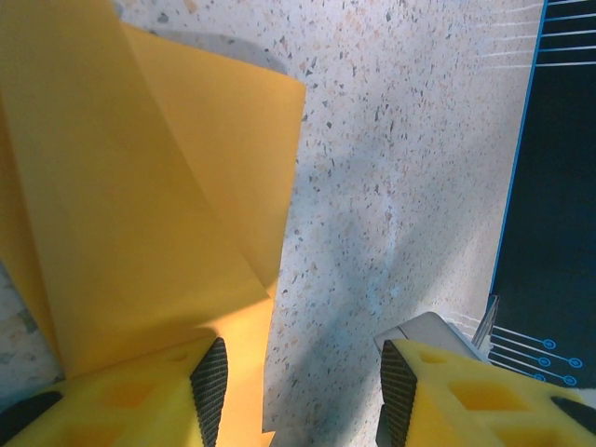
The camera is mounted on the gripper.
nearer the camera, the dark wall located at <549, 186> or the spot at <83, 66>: the spot at <83, 66>
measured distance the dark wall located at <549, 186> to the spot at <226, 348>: 23.5 inches
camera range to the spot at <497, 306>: 24.5 inches
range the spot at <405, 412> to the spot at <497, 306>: 25.4 inches
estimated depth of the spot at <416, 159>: 7.6 inches
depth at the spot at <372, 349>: 7.9 inches
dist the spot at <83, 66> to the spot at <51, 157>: 0.6 inches
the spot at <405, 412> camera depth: 2.9 inches
